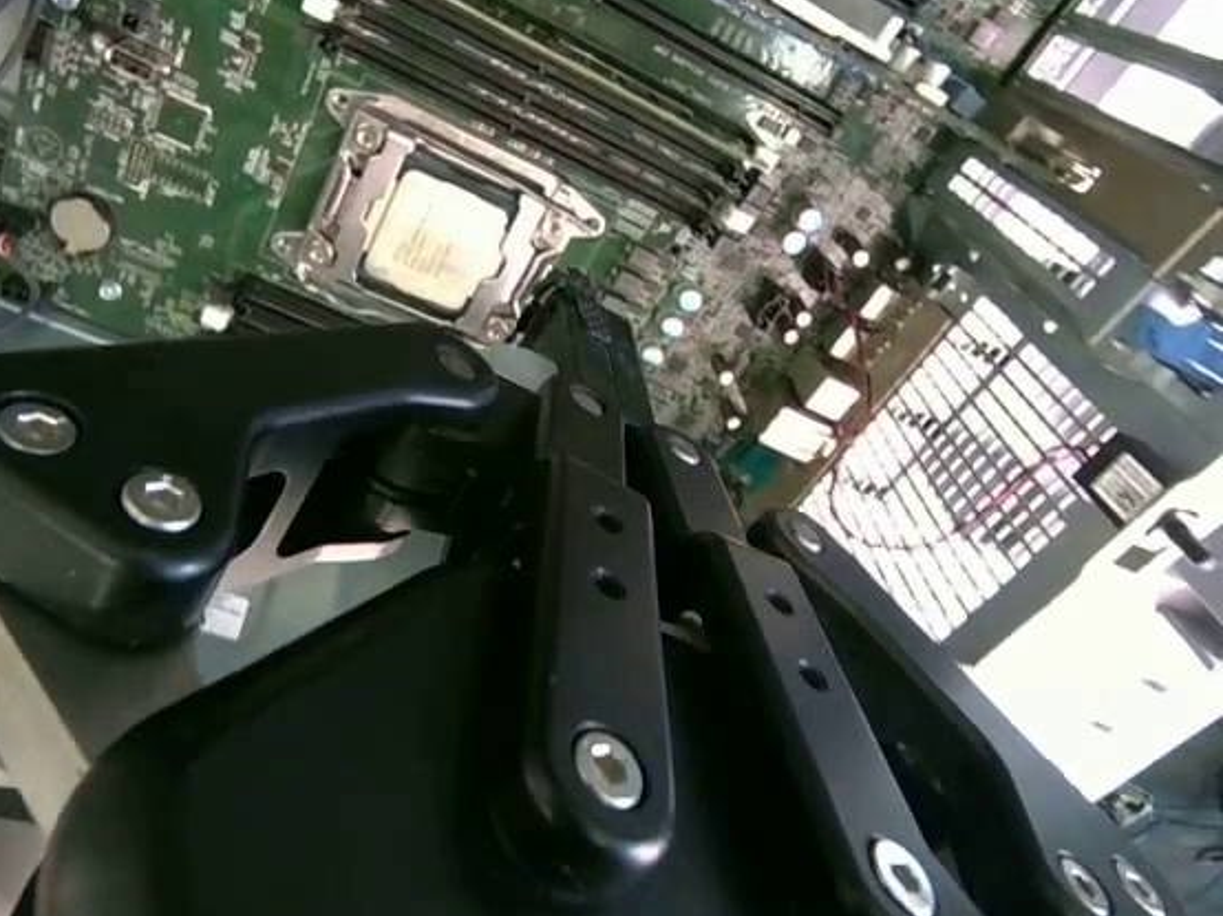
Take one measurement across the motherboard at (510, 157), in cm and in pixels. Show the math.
Real size ~ 31.6 cm
Edges: (9, 157), (930, 157)
Size in the image = 930 - 9 = 921 px
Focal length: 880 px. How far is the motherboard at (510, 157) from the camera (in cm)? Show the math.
Distance = focal length * real size / size in the image = 880 * 31.6 / 921 = 30.2 cm
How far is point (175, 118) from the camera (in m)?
0.290
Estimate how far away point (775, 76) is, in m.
0.280
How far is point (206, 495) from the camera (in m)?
0.078
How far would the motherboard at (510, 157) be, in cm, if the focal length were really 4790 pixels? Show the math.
Distance = focal length * real size / size in the image = 4790 * 31.6 / 921 = 164.3 cm
